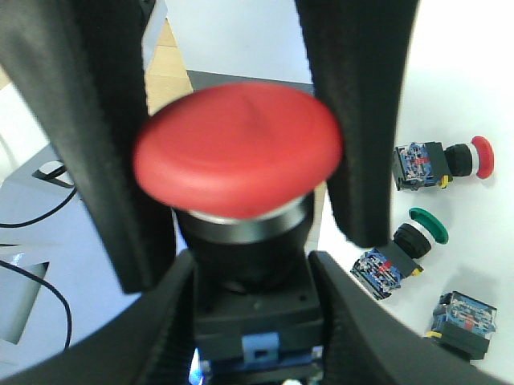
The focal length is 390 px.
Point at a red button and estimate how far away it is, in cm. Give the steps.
Position in the image: (233, 150)
Endpoints: (135, 150), (341, 150)
Size in pixels = 341 − 135 = 206 px
Physical size ≈ 3.9 cm
Distance = focal length × physical size / size in pixels = 390 × 3.9 / 206 = 7.4 cm
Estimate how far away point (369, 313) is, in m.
0.081
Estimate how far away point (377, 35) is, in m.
0.068
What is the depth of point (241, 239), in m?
0.081
